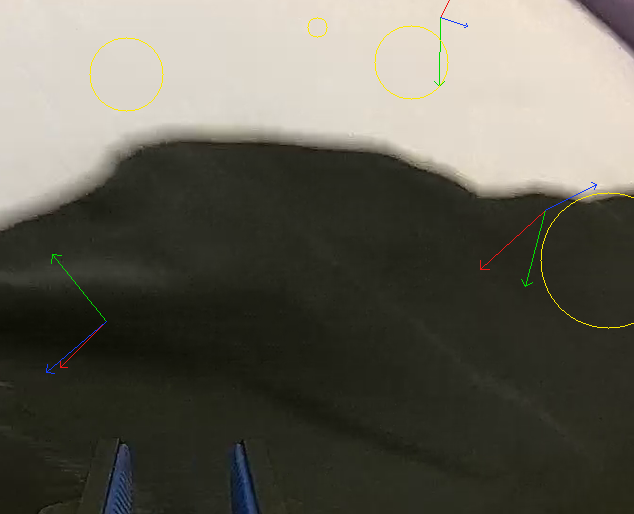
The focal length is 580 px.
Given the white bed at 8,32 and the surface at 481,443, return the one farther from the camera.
the white bed at 8,32
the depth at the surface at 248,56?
32.6 cm
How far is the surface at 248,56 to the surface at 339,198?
13.2 cm
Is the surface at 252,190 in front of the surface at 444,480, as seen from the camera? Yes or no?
no
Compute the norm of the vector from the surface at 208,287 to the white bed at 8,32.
19.4 cm
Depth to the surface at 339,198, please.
24.4 cm
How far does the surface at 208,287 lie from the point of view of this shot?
18.6 cm
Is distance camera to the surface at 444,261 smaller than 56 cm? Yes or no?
yes
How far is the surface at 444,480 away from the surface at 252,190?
12.8 cm
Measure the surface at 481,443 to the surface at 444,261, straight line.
8.0 cm
